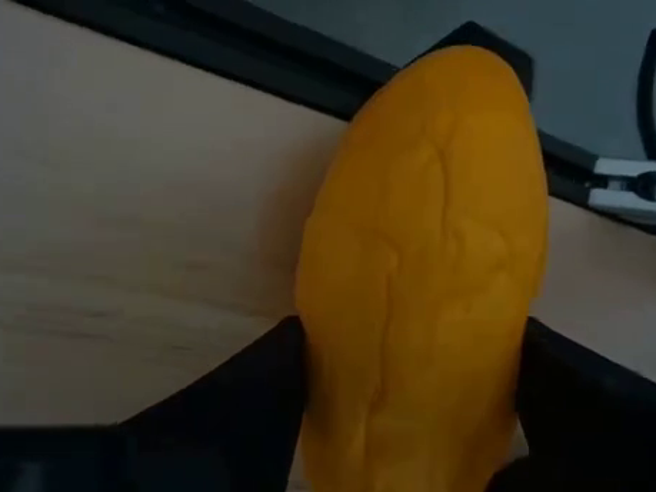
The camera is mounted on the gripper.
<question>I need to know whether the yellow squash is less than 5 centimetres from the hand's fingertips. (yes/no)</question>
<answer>yes</answer>
